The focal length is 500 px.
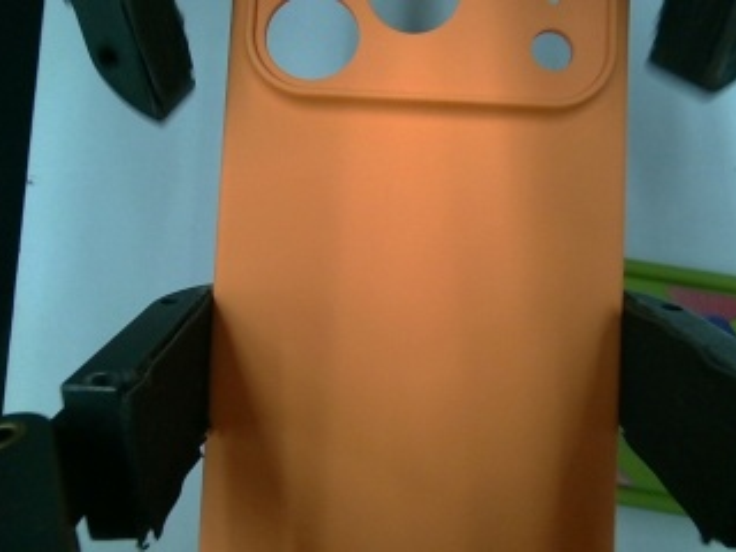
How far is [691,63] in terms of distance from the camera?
9.5 cm

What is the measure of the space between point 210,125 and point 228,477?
5.45 inches

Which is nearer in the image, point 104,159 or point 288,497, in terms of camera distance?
point 288,497

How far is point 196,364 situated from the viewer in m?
0.08

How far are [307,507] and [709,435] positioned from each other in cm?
5.8

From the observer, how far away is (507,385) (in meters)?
0.08

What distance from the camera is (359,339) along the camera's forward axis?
81 millimetres

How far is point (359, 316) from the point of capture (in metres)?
0.08

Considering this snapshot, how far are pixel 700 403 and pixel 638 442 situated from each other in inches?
0.62

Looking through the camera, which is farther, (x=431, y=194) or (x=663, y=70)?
(x=663, y=70)

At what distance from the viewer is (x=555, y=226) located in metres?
0.08

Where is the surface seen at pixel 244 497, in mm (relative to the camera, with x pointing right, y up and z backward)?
(-20, -36, -80)

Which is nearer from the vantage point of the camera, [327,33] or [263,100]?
[263,100]

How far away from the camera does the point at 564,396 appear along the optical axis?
0.08 metres

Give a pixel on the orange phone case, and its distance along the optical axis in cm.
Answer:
(415, 286), 8.1 cm

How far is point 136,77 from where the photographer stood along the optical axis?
8.1 centimetres

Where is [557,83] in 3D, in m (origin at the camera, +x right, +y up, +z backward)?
(0.030, 0.031, -0.080)

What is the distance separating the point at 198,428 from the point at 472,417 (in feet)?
0.14
